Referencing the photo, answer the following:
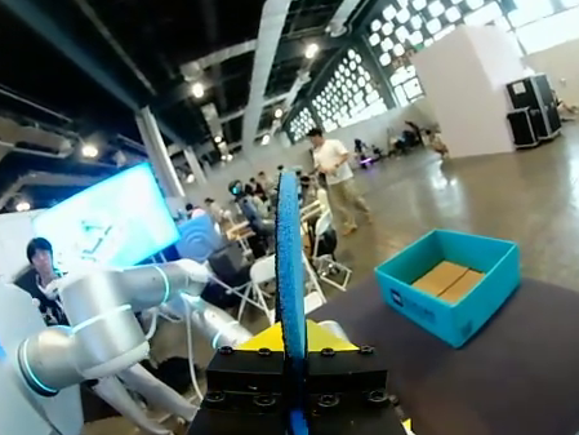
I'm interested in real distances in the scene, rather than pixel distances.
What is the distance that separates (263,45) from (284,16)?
2.971 ft

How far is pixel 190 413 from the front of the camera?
1.51 m

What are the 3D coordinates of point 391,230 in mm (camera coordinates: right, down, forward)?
(1420, 177, 3605)

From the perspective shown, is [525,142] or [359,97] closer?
[525,142]

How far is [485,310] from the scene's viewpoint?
52.7 centimetres

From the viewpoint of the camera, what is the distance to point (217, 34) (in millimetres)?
4672

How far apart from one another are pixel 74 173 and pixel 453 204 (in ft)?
25.63

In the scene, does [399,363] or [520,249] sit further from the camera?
[520,249]

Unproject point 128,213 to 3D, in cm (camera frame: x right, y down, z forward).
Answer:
(-113.7, -3.1, 167.6)

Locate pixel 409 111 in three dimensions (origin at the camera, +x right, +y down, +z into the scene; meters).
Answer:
(3.292, -2.945, 6.595)

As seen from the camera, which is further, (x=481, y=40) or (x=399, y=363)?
(x=481, y=40)

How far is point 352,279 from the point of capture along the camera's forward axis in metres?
2.81

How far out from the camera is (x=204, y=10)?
3.91m

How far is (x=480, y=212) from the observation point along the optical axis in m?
2.72

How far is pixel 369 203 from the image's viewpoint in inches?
209.30

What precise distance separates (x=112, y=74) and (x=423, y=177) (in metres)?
6.88

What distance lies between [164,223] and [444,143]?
6.41 m

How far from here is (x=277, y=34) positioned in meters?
5.09

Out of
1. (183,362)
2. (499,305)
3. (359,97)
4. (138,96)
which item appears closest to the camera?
(499,305)

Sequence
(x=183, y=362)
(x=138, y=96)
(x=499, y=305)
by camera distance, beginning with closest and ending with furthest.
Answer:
(x=499, y=305) < (x=183, y=362) < (x=138, y=96)

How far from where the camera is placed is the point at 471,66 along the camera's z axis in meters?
4.00

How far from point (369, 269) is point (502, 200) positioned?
2.00 metres

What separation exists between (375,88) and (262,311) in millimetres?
6557
